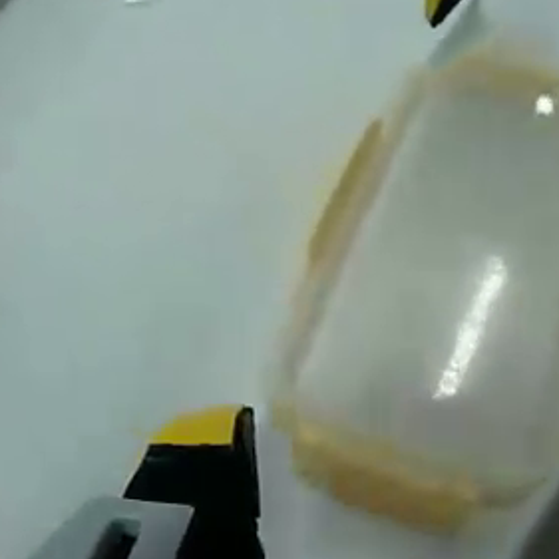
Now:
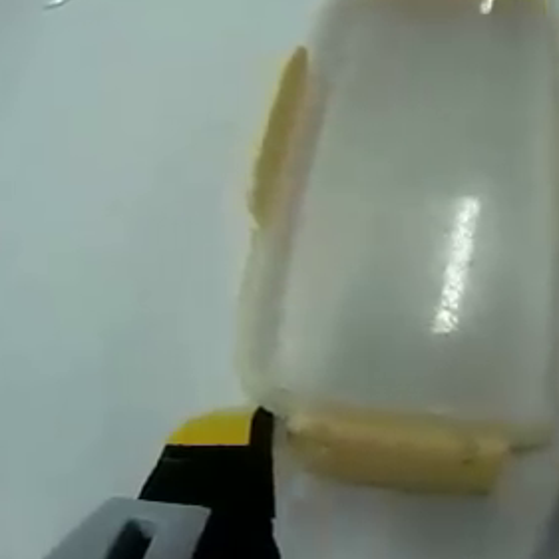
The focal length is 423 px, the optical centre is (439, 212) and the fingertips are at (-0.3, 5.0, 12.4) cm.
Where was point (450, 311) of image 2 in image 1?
[456, 372]
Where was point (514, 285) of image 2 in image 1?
[517, 358]
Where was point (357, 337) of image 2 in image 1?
[375, 374]
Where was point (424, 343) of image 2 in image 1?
[429, 393]
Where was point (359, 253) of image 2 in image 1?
[391, 305]
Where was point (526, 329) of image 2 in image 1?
[519, 397]
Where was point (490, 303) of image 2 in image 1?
[492, 371]
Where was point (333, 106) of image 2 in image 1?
[394, 172]
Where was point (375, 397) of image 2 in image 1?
[378, 430]
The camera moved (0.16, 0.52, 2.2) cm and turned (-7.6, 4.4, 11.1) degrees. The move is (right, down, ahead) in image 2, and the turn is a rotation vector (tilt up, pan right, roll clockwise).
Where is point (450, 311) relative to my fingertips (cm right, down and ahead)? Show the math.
In image 1: (456, 372)
Lens distortion: small
Without the rotation = (456, 372) rotated by (7.6, -4.4, -11.1) degrees = (448, 308)
Disparity in y = 308 - 311 = -3 px, too small to triangulate
Estimated depth ≈ 13.3 cm
Right of the camera = (x - centre x) × depth / focal length = (450 - 439) × 13.3 / 423 = 0.3 cm
Down from the camera = (y - centre y) × depth / focal length = (311 - 212) × 13.3 / 423 = 3.1 cm
Offset = (right, down, depth) - fingertips = (0.3, 3.1, 13.3) - (-0.3, 5.0, 12.4) = (0.6, -1.9, 0.9) cm
Is that point where the fingertips would close? no
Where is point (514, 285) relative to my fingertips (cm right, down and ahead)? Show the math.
In image 1: (517, 358)
Lens distortion: too large to triangulate
Estimated depth ≈ 13.6 cm
Right of the camera = (x - centre x) × depth / focal length = (514 - 439) × 13.6 / 423 = 2.4 cm
Down from the camera = (y - centre y) × depth / focal length = (285 - 212) × 13.6 / 423 = 2.3 cm
Offset = (right, down, depth) - fingertips = (2.4, 2.3, 13.6) - (-0.3, 5.0, 12.4) = (2.7, -2.7, 1.2) cm
Is that point where the fingertips would close? no
